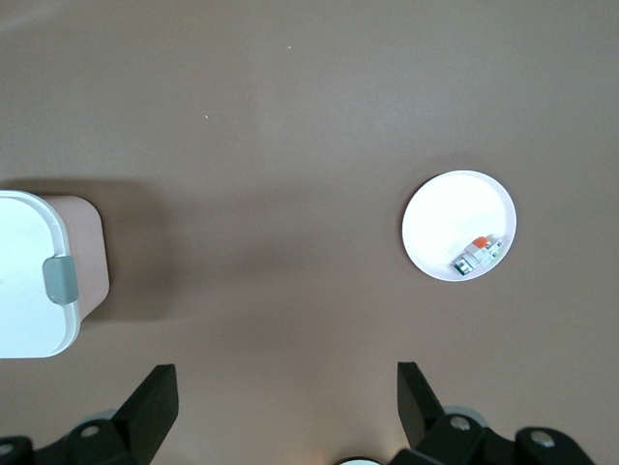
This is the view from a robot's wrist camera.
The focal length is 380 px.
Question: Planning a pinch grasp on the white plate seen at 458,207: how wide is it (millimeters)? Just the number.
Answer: 186

